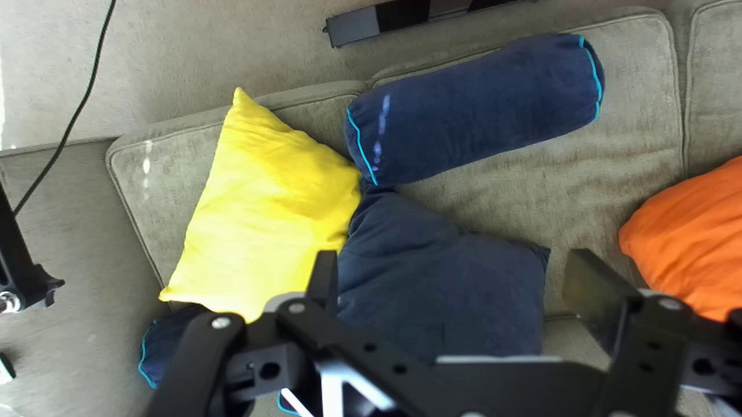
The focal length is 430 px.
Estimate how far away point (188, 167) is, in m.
0.871
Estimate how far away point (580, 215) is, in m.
0.840
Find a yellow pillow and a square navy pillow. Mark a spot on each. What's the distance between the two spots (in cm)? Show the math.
Yellow pillow: pixel (266, 215), depth ≈ 73.7 cm
Square navy pillow: pixel (446, 284), depth ≈ 67.4 cm
Difference in the image plane ≈ 31.9 cm
Depth difference = 73.7 − 67.4 = 6.3 cm
Total distance = √(difference in the image plane² + depth difference²) = √(31.9² + 6.3²) = 32.5 cm
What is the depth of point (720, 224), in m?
0.703
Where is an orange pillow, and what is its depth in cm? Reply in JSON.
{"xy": [695, 237], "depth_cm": 71.2}
